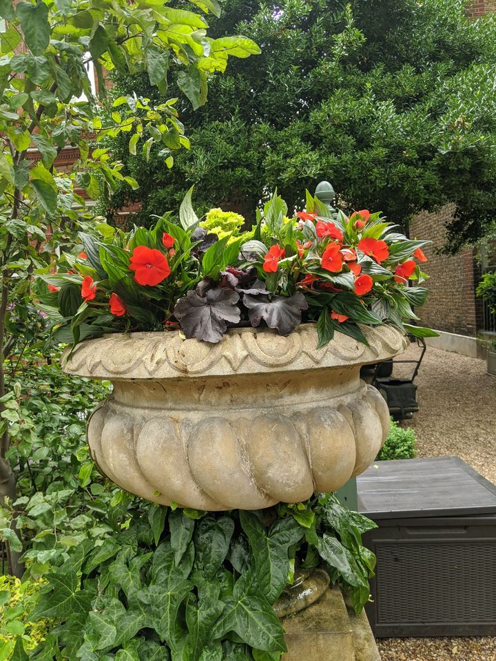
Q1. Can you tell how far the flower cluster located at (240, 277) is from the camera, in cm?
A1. ~130.9 cm

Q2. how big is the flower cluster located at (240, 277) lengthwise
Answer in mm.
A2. ~776 mm

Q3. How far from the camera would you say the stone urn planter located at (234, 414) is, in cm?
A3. ~127.8 cm

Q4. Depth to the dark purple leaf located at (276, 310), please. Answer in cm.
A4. ~122.4 cm

